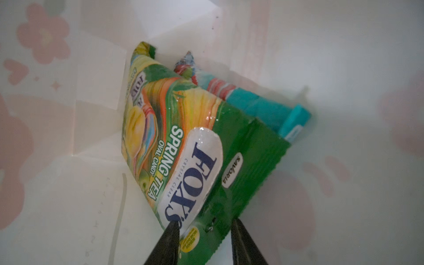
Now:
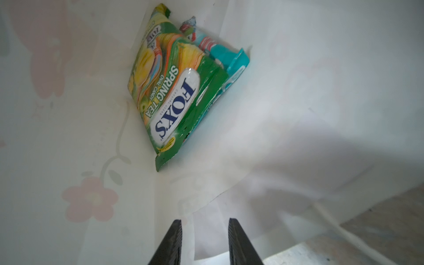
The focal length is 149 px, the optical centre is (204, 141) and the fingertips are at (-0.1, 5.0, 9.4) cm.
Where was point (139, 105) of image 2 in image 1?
[138, 182]
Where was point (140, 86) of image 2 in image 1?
[135, 156]
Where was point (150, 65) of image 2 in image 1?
[141, 128]
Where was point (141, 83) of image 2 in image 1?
[135, 153]
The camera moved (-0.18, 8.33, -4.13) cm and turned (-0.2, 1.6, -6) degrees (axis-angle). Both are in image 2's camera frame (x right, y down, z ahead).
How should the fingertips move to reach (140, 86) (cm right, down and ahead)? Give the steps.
Same point in image 1: (135, 156)
Lens distortion: small
Without the rotation = (135, 156) rotated by (0.2, -1.6, 6) degrees = (129, 148)
Parallax in y = 148 - 86 = 62 px
Pixels from centre = 148 - 141 = 7 px
Depth = (focal length · move down - pixels from centre · move ahead) / parallax = (149 · 8.33 - 7 · (-4.13)) / 62 = (1241.17 - (-28.91)) / 62 = 1270.08 / 62 = 20.5 cm
Right of the camera ≈ -8.8 cm
Down from the camera ≈ -7.2 cm
Offset = (right, down, depth) - fingertips = (-8.8, -7.2, 20.5) - (-0.1, 5.0, 9.4) = (-8.7, -12.2, 11.1) cm
Is that point where the fingertips would close? no
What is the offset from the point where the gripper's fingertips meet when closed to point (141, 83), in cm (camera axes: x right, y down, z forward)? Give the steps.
Same point in image 1: (135, 153)
Lens distortion: small
Without the rotation = (135, 153) rotated by (0.2, -1.6, 6) degrees = (129, 145)
Parallax in y = 145 - 83 = 62 px
Pixels from centre = 145 - 141 = 4 px
Depth = (focal length · move down - pixels from centre · move ahead) / parallax = (149 · 8.33 - 4 · (-4.13)) / 62 = (1241.17 - (-16.52)) / 62 = 1257.69 / 62 = 20.3 cm
Right of the camera ≈ -8.6 cm
Down from the camera ≈ -7.5 cm
Offset = (right, down, depth) - fingertips = (-8.6, -7.5, 20.3) - (-0.1, 5.0, 9.4) = (-8.5, -12.5, 10.9) cm
Is that point where the fingertips would close? no
